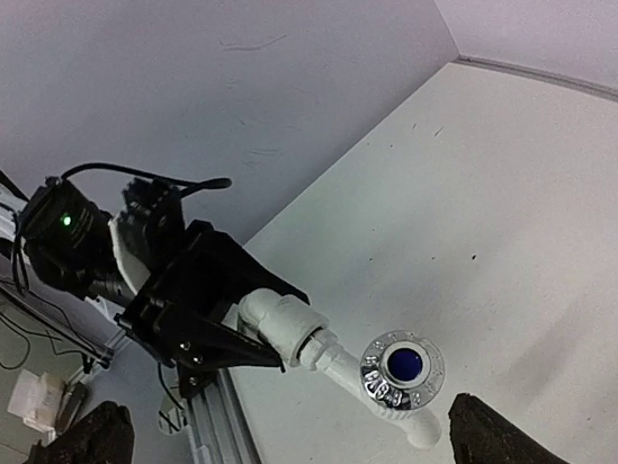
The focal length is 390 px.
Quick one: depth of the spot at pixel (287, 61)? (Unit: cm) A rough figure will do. Roughly 65cm.
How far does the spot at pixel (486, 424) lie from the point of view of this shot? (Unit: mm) Roughly 81mm.
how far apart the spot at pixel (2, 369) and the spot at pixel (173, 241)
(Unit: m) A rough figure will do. Roughly 0.90m.
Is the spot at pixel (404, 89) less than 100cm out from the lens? Yes.
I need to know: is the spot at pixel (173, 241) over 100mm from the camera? Yes.
